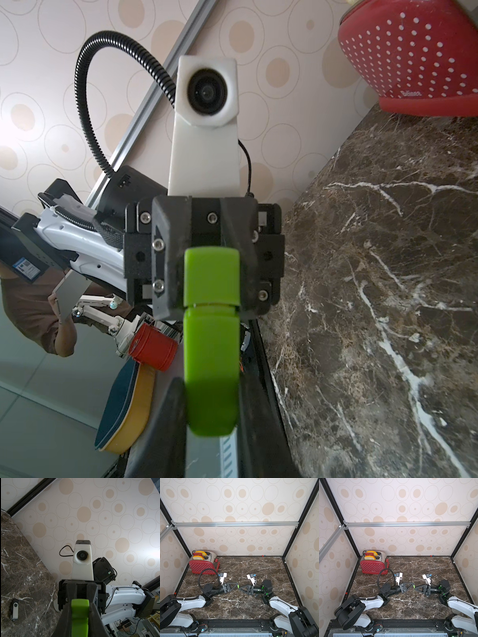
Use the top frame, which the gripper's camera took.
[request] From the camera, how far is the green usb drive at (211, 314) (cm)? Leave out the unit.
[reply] 8.5
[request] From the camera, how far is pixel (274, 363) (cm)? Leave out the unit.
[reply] 43.6
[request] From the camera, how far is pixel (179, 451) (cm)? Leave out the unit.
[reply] 7.1
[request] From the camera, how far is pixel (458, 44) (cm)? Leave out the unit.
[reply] 31.1
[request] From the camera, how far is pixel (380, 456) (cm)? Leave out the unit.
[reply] 25.8
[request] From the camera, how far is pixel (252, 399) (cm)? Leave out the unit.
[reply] 8.0
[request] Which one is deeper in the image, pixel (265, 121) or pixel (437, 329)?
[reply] pixel (265, 121)
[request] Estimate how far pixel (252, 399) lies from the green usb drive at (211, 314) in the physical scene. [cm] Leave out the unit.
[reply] 2.6
